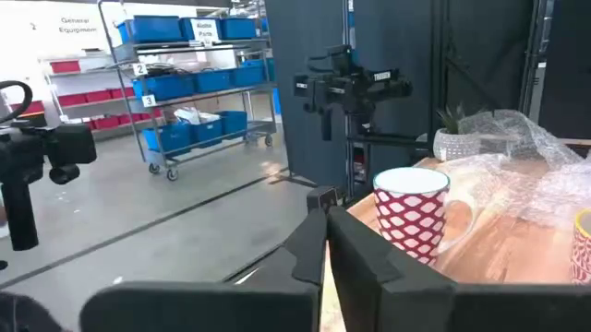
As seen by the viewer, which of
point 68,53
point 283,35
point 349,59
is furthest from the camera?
point 68,53

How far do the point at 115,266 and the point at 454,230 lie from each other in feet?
6.39

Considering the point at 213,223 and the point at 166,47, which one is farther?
the point at 166,47

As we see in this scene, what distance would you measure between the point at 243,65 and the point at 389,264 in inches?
142.33

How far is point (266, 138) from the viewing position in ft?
12.90

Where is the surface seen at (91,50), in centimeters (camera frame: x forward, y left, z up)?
(341.0, 235.6, 135.0)

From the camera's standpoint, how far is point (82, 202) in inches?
109.41

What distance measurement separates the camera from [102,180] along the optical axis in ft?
10.81

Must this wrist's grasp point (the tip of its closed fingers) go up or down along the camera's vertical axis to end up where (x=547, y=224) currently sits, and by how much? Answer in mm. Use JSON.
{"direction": "down", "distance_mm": 58}

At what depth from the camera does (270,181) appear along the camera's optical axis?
274.6 cm

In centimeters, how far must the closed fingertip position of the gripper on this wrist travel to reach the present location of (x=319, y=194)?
36.9

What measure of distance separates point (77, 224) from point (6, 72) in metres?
2.18

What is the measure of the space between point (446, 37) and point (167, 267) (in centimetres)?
171.3

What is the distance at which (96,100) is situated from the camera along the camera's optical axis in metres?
3.62

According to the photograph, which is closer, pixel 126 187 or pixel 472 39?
pixel 472 39

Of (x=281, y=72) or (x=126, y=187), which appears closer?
(x=281, y=72)

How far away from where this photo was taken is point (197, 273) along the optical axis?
5.282ft

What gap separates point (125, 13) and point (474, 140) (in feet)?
12.34

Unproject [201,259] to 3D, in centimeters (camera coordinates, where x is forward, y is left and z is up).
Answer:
(173.1, 54.9, -53.6)

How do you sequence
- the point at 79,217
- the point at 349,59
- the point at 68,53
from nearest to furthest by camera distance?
the point at 349,59 → the point at 79,217 → the point at 68,53

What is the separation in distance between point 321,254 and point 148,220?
247.3 centimetres

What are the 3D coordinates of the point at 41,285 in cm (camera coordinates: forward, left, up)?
(168.8, 145.5, -67.4)

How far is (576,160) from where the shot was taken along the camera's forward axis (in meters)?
0.52

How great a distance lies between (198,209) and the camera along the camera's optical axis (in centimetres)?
237.3

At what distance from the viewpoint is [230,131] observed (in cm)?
354.1

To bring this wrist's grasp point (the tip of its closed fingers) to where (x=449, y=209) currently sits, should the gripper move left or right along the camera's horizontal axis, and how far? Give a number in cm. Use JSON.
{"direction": "right", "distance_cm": 23.0}

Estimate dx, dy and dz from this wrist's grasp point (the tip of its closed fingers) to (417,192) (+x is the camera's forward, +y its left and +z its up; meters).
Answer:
(0.212, -0.120, -0.008)
